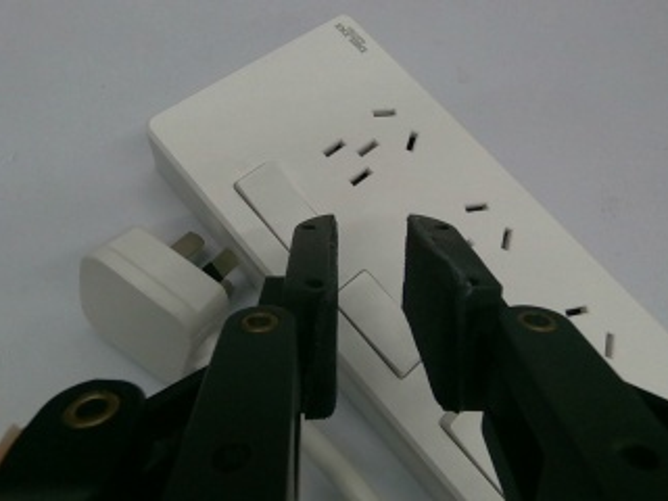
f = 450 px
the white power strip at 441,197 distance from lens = 14.3 cm
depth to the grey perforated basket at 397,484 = not visible
